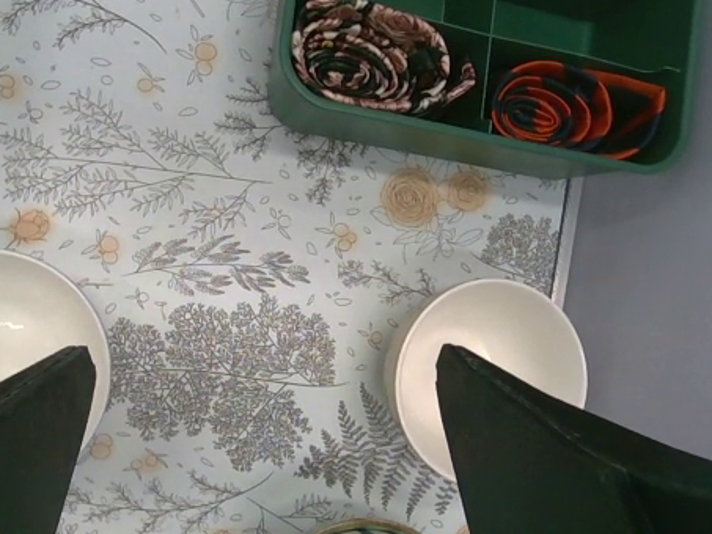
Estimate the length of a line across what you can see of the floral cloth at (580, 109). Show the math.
True size ≈ 9.2 cm
Edge pixels: (496, 92), (657, 125)
Apparent size = √((657 - 496)² + (125 - 92)²) = 164 px
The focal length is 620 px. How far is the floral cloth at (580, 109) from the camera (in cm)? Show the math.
Distance from the camera = focal length · true size / apparent size = 620 · 9.2 / 164 = 34.8 cm
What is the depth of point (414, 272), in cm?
40.0
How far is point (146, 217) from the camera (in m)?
0.367
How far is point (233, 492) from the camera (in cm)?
37.6
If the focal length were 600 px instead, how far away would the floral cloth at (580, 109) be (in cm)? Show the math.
Distance from the camera = focal length · true size / apparent size = 600 · 9.2 / 164 = 33.7 cm
